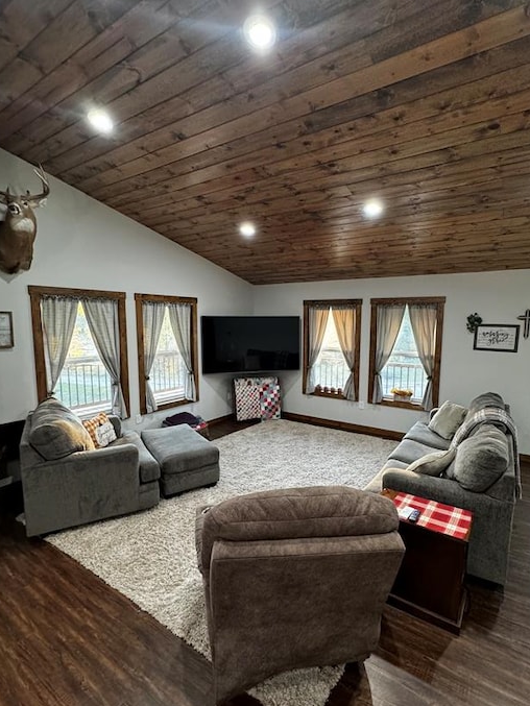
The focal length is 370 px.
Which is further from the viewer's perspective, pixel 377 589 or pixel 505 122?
pixel 505 122

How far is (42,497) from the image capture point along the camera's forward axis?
3102 mm

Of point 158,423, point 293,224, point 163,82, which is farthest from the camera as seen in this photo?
point 158,423

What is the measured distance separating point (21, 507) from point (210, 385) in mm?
3171

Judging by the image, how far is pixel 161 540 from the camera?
120 inches

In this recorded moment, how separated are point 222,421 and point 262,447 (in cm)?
150

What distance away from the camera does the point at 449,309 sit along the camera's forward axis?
507 centimetres

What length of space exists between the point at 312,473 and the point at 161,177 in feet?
11.8

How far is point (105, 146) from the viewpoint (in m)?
3.41

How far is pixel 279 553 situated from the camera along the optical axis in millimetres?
1484

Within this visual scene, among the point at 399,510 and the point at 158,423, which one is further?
the point at 158,423

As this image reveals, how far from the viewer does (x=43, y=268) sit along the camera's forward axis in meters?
4.21

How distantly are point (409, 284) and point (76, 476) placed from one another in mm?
4813

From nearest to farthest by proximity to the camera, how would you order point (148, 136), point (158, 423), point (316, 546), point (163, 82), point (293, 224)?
1. point (316, 546)
2. point (163, 82)
3. point (148, 136)
4. point (293, 224)
5. point (158, 423)

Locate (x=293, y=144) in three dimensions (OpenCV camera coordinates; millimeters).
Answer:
(236, -1620, 2875)

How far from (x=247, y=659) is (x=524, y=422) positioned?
4602 millimetres

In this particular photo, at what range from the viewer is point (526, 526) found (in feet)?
10.3

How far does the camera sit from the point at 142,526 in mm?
3280

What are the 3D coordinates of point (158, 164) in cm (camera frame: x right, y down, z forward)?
(-97, -175, 351)

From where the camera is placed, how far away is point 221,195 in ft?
12.8

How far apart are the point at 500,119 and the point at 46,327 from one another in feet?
15.1

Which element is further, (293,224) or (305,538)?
(293,224)

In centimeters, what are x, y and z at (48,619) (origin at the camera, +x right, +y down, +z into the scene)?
(-131, 163, 230)
